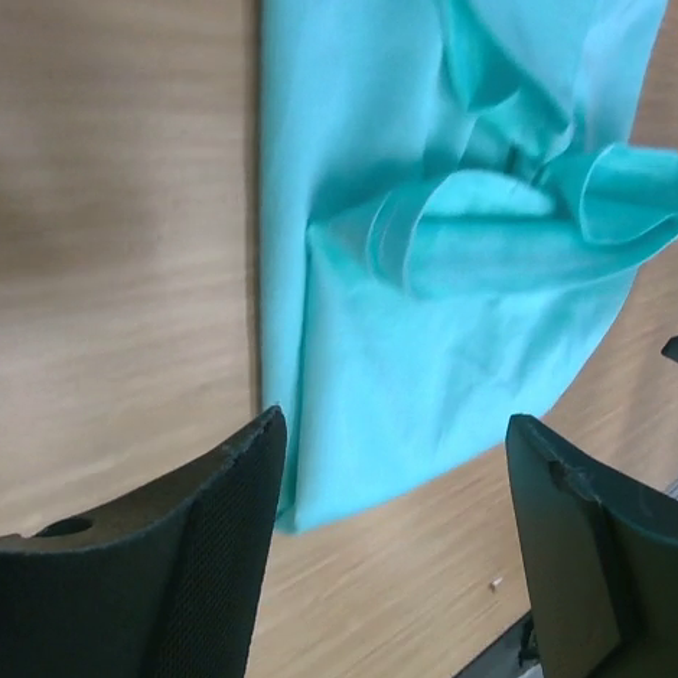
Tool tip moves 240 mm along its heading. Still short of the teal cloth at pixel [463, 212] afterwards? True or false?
False.

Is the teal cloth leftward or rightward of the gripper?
Right.

